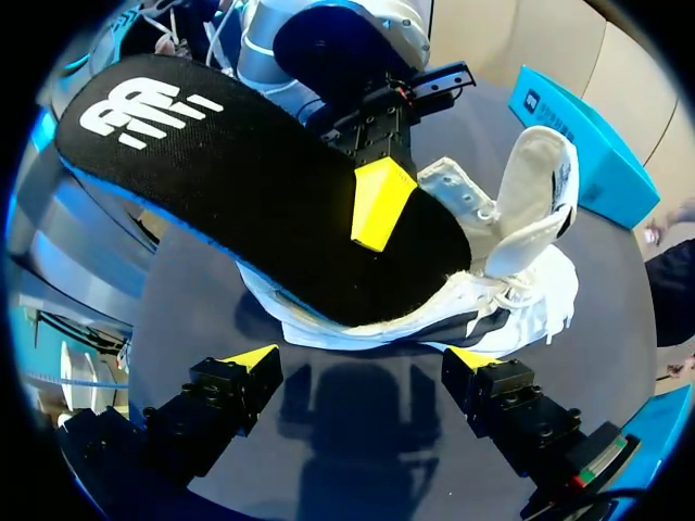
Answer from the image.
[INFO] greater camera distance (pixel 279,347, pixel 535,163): pixel 279,347
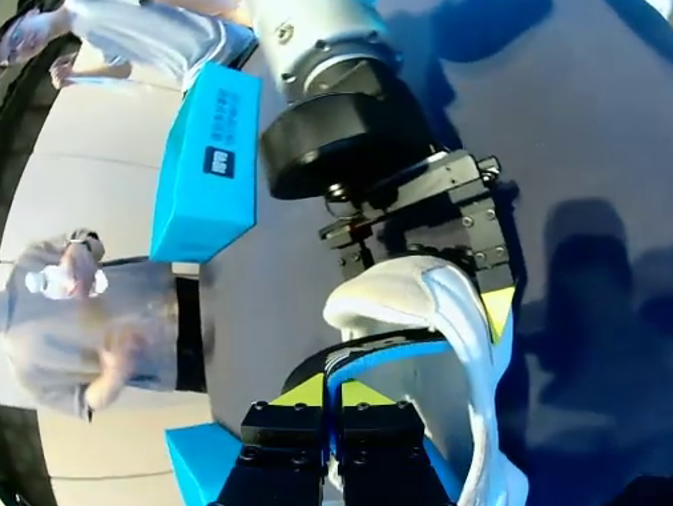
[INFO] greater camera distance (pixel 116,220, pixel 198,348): pixel 116,220
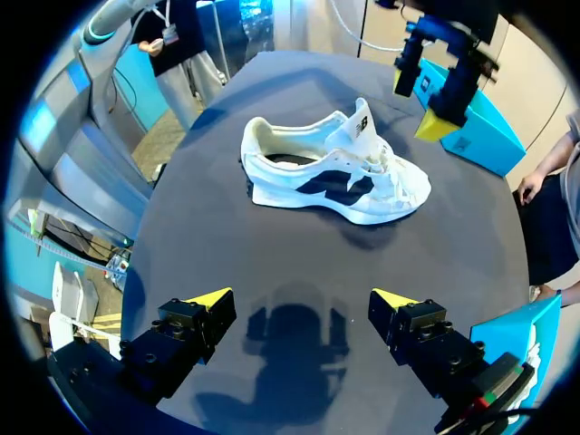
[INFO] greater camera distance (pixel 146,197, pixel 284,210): pixel 146,197
